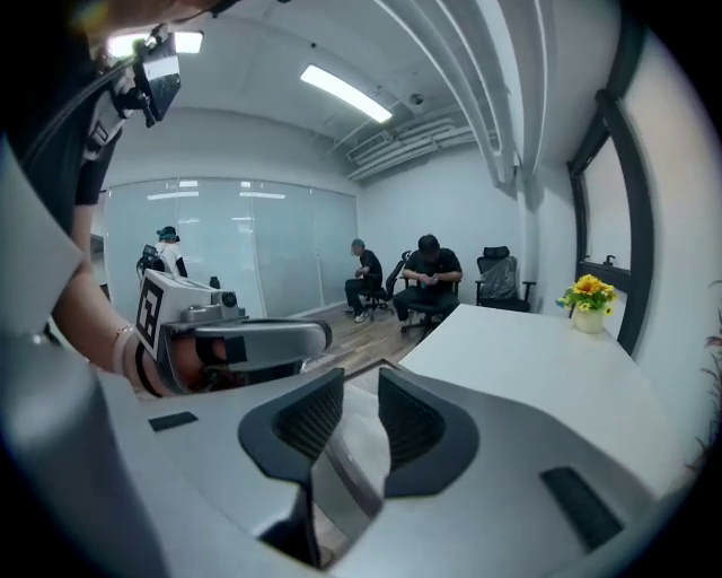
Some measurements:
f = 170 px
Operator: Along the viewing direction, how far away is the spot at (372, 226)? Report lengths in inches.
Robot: around 142.1 in
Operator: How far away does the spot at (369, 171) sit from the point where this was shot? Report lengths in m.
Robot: around 3.030 m
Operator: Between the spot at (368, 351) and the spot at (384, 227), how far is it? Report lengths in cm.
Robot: around 256.9 cm
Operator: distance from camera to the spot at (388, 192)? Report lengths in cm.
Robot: around 322.3 cm
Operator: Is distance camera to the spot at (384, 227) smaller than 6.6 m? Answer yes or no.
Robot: yes
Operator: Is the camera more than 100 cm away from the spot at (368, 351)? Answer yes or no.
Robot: yes
